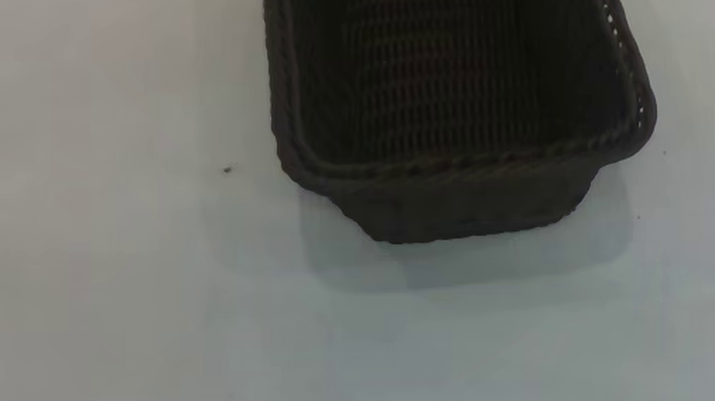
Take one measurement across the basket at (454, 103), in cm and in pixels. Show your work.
True size ≈ 19.2 cm
Opposite edges: (272, 106), (654, 106)
Size in pixels = 654 - 272 = 382 px
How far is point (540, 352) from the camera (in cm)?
48.4
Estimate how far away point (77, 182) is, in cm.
53.9
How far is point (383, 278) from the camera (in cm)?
50.7
